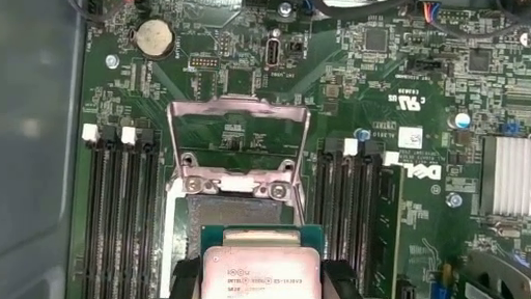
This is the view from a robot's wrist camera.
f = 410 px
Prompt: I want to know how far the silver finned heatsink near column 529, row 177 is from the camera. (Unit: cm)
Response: 21.7cm

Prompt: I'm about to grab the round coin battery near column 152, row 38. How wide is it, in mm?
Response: 22mm

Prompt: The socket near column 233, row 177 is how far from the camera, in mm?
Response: 219mm

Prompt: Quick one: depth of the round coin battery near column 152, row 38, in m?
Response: 0.225m

